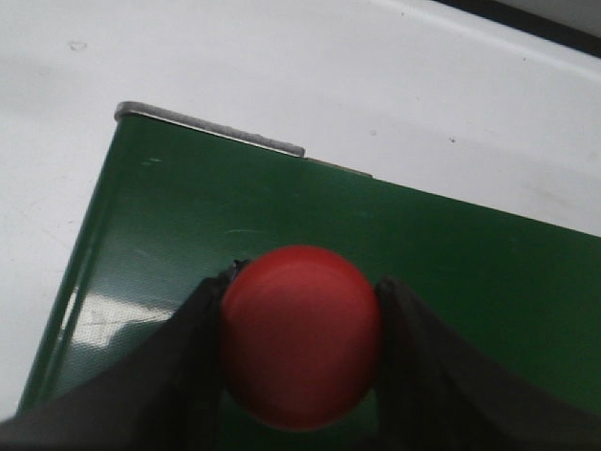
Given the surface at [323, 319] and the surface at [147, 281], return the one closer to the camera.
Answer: surface at [323, 319]
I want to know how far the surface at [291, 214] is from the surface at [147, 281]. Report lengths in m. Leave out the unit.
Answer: 0.063
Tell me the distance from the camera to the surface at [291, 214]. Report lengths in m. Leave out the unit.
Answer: 0.200
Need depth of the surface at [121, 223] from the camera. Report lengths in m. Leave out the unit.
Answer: 0.183
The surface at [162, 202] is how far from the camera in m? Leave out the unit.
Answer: 0.188
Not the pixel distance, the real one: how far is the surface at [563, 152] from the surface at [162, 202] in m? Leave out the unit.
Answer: 0.281
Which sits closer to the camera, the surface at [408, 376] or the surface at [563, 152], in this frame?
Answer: surface at [408, 376]
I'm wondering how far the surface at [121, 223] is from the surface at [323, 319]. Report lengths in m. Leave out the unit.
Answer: 0.111
